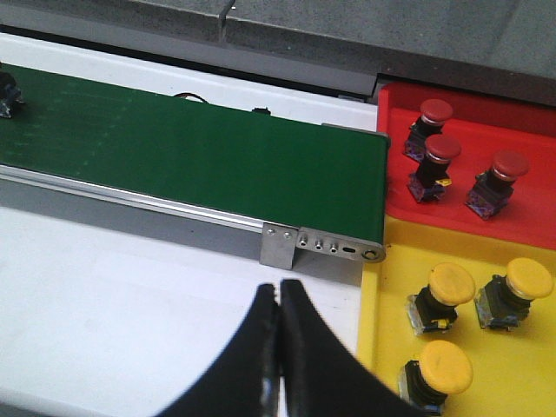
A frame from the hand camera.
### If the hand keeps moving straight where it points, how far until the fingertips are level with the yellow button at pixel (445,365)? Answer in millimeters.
150mm

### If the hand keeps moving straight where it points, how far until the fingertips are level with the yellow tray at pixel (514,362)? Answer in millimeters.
218mm

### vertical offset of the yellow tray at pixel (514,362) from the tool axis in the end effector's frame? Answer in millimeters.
206mm down

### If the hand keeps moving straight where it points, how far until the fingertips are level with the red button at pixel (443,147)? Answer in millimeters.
354mm

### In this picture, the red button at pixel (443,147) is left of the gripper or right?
right

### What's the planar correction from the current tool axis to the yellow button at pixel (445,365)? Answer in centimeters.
11.7cm to the right, then 14.9cm down

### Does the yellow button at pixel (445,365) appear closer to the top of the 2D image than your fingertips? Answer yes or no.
no

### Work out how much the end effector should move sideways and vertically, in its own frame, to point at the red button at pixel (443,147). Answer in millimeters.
174mm to the right, then 39mm down

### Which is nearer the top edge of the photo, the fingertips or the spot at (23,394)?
the fingertips

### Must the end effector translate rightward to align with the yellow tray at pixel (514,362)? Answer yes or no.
yes

